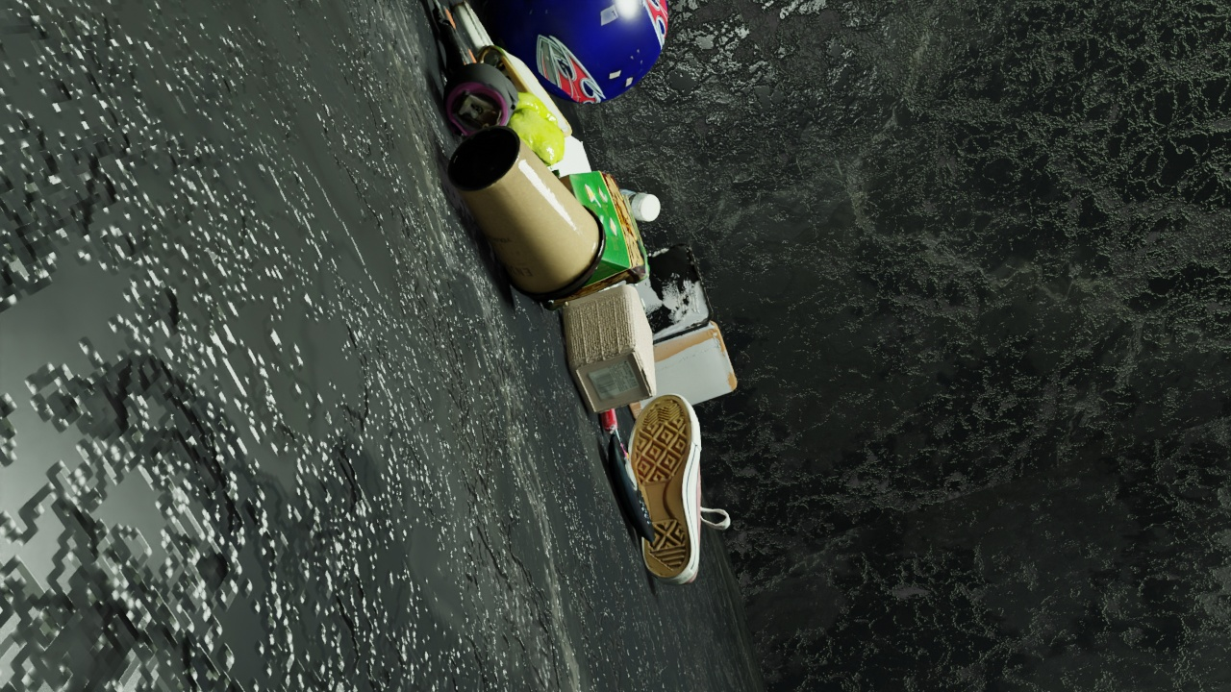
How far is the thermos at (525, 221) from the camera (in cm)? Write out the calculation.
Edges: (477, 131), (571, 286)
Real size parallel to the image plane ≈ 14.3 cm
Size in pixels = sqrt((571 - 477)^2 + (286 - 131)^2) = 181 px
Focal length ≈ 880 px
Depth = focal length * real size / size in pixels = 880 * 14.3 / 181 = 69.5 cm
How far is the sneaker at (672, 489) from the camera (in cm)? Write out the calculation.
Edges: (665, 395), (692, 581)
Real size parallel to the image plane ≈ 23.2 cm
Size in pixels = sqrt((692 - 665)^2 + (581 - 395)^2) = 188 px
Depth = focal length * real size / size in pixels = 880 * 23.2 / 188 = 108.6 cm
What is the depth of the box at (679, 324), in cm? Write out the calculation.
Edges: (653, 253), (703, 402)
Real size parallel to the image plane ≈ 24.6 cm
Size in pixels = sqrt((703 - 653)^2 + (402 - 253)^2) = 157 px
Depth = focal length * real size / size in pixels = 880 * 24.6 / 157 = 137.9 cm
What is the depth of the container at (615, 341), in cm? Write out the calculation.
Edges: (594, 293), (628, 405)
Real size parallel to the image plane ≈ 12.9 cm
Size in pixels = sqrt((628 - 594)^2 + (405 - 293)^2) = 117 px
Depth = focal length * real size / size in pixels = 880 * 12.9 / 117 = 97.0 cm
